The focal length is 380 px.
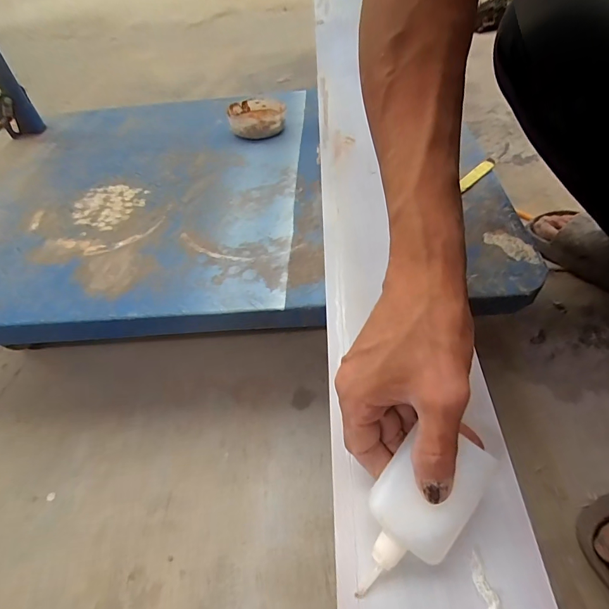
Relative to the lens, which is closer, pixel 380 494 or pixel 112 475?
pixel 380 494

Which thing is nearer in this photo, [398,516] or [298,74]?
[398,516]

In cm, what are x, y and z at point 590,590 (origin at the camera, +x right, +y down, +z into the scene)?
(27.7, 27.6, 36.9)

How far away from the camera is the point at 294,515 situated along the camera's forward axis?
430 mm

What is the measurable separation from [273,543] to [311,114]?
674mm

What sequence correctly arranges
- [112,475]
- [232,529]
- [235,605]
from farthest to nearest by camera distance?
[112,475] > [232,529] > [235,605]

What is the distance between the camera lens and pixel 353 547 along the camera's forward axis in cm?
23.8

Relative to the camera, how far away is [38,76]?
1202mm

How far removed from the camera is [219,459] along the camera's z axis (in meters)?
0.472

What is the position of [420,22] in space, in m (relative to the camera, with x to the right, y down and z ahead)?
(0.069, -0.167, 0.227)

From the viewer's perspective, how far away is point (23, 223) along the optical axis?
554 millimetres

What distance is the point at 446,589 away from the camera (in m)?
0.218

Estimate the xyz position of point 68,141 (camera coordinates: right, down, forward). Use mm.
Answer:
(-428, -296, 694)

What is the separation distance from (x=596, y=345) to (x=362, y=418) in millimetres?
482

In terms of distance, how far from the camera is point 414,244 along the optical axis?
0.215m

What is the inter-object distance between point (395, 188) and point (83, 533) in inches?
19.55

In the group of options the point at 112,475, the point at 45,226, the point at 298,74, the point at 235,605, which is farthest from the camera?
the point at 298,74

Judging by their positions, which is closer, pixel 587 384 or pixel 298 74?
pixel 587 384

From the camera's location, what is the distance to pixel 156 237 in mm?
516

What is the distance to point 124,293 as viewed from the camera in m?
0.455

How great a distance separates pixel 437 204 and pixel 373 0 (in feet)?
0.485

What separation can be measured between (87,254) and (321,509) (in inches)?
17.10

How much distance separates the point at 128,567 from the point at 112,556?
2.4cm
